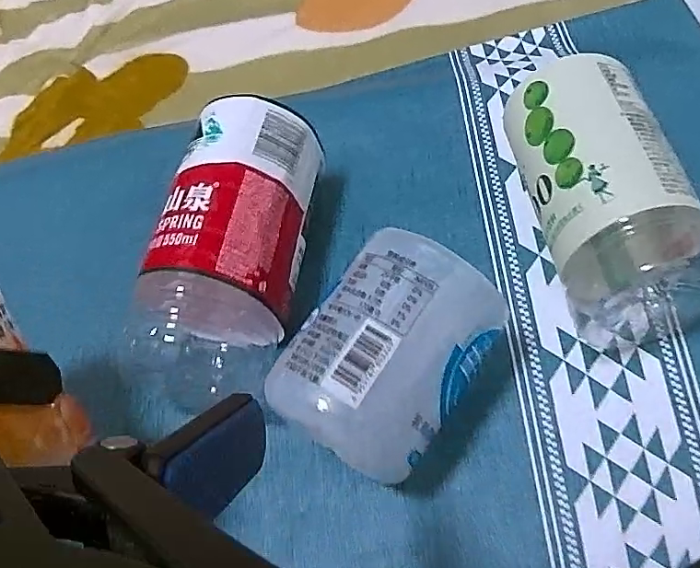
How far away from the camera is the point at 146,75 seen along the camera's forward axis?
696mm

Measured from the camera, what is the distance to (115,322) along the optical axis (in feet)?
1.052

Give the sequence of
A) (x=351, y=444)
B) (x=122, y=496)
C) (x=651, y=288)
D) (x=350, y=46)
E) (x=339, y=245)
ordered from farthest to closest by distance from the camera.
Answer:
(x=350, y=46)
(x=339, y=245)
(x=651, y=288)
(x=351, y=444)
(x=122, y=496)

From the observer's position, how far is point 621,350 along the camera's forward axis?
255mm

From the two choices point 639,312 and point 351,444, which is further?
point 639,312

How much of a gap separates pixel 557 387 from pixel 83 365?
0.217 metres

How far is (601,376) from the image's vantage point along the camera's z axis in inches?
9.92

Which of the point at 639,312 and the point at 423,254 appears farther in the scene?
the point at 639,312

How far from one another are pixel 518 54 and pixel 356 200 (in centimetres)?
13.0

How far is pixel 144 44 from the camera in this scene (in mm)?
727

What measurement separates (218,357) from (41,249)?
6.45 inches

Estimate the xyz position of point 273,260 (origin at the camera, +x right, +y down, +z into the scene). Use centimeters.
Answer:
(-3.0, -0.9, 26.4)

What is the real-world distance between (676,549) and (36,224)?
358mm

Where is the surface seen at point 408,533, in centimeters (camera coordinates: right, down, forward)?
(1.9, 9.3, 24.3)

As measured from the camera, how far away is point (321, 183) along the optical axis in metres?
0.330

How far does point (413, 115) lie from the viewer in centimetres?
33.9

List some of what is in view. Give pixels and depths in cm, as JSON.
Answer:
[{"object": "green-dotted pale cup", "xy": [606, 187], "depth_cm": 22.3}, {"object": "blue-and-white label", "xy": [389, 353], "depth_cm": 21.7}, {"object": "red-and-white labelled cup", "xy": [234, 242], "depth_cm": 25.5}]

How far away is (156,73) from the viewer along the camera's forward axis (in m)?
0.695
